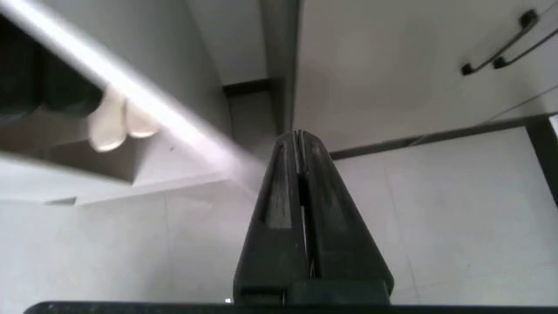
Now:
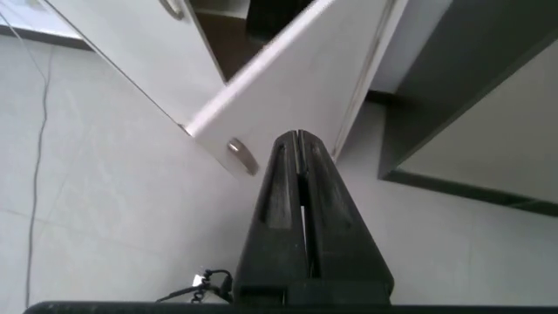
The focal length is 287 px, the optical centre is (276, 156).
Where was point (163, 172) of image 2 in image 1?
[57, 254]
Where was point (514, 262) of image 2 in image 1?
[430, 195]
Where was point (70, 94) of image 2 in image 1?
out of view
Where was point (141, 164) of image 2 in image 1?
[28, 256]
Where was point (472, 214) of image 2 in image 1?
[381, 166]
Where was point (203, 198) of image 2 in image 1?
[115, 263]
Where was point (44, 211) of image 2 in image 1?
out of view
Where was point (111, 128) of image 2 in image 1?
out of view
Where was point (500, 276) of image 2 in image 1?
[423, 213]
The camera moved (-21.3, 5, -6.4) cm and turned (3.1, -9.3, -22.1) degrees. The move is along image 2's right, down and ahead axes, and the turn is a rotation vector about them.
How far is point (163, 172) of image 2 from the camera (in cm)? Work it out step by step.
Same point in image 1: (57, 254)
Lens distortion: small
Without the rotation = (57, 254) rotated by (-3.1, 9.3, 22.1) degrees = (100, 186)
Disparity in x = 100 - 163 = -63 px
Pixels from centre = 100 - 276 = -176 px
Depth = (focal length × move right - pixels from centre × move ahead) / disparity = (287 × (-21.3) - (-176) × (-6.4)) / (-63) = (-6113.1 - 1126.4) / (-63) = -7239.5 / (-63) = 114.9 cm
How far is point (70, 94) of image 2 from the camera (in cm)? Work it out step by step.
Same point in image 1: out of view, so can't triangulate
Estimated depth ≈ 127.1 cm
